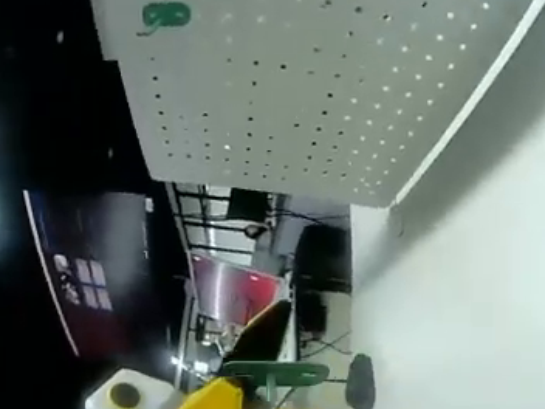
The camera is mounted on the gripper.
point (327, 144) depth from viewpoint: 388mm
point (174, 155) depth from viewpoint: 423mm
point (397, 206) depth from viewpoint: 477mm
